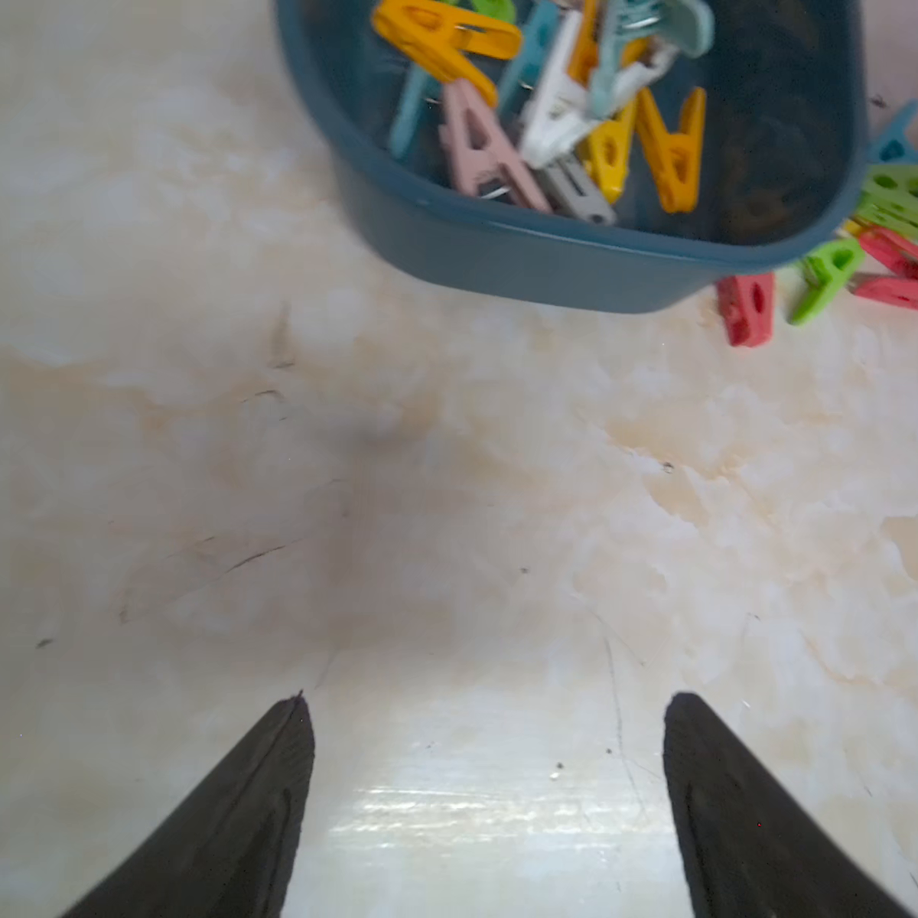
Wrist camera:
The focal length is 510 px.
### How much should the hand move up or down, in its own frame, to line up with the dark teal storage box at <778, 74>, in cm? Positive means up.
11.5

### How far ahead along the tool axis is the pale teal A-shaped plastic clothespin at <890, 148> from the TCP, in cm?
20.5

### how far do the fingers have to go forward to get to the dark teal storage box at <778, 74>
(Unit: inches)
5.9

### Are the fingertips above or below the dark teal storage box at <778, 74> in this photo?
below

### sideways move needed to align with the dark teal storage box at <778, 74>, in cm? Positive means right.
10.5

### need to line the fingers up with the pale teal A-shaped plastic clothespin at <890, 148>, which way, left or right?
right

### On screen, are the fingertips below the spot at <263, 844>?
no

